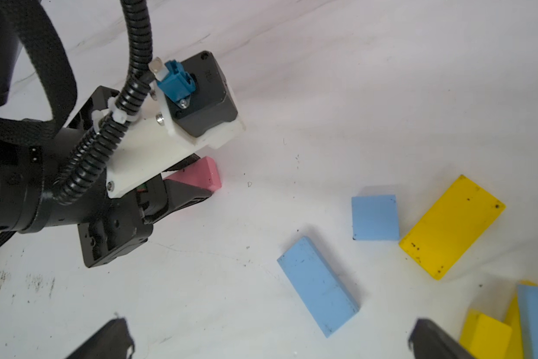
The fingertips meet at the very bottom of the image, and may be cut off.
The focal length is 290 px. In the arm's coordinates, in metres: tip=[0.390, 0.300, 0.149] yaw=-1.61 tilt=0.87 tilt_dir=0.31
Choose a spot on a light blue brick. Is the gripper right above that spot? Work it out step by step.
Light blue brick: at (318, 285)
Going straight down, the gripper lands at: (333, 310)
Offset right in the picture: about -0.010 m
Offset up in the picture: about 0.016 m
Picture right, in the arm's axes = (cos(yaw), sin(yaw)) = (cos(-1.61), sin(-1.61)) = (-0.039, -0.999)
Picture up, in the arm's axes = (-sin(yaw), cos(yaw)) = (0.999, -0.039)
Move = offset right * picture right + offset up * picture up = -0.010 * (-0.039, -0.999) + 0.016 * (0.999, -0.039) = (0.016, 0.009) m
Goal = tip + move = (0.390, 0.300) + (0.016, 0.009) = (0.406, 0.309) m
Length of the move = sqrt(0.016^2 + 0.009^2) = 0.018 m
Lined up (within 0.02 m)? 0.018 < 0.02, so yes
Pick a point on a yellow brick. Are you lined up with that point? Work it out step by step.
Yellow brick: at (450, 225)
Going straight down, the gripper lands at: (333, 310)
Offset right in the picture: about 0.079 m
Offset up in the picture: about 0.050 m
Picture right, in the arm's axes = (cos(yaw), sin(yaw)) = (cos(-1.61), sin(-1.61)) = (-0.039, -0.999)
Picture up, in the arm's axes = (-sin(yaw), cos(yaw)) = (0.999, -0.039)
Move = offset right * picture right + offset up * picture up = 0.079 * (-0.039, -0.999) + 0.050 * (0.999, -0.039) = (0.047, -0.081) m
Goal = tip + move = (0.390, 0.300) + (0.047, -0.081) = (0.437, 0.219) m
Length of the move = sqrt(0.047^2 + (-0.081)^2) = 0.094 m
Lined up (within 0.02 m)? 0.094 >= 0.02, so no
